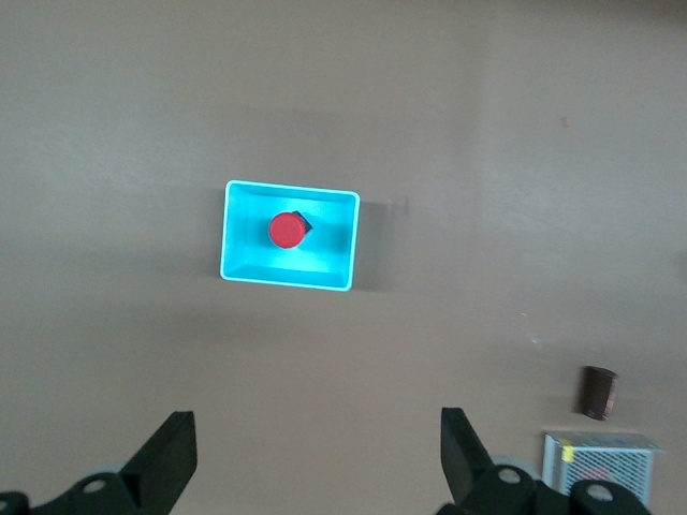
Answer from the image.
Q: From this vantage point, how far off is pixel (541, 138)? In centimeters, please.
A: 50.9
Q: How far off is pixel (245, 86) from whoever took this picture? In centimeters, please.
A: 50.2
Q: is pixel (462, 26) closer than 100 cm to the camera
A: yes
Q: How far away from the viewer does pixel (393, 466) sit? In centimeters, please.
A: 55.9
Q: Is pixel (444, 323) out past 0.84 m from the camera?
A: no
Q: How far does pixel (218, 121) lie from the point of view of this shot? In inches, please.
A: 20.0
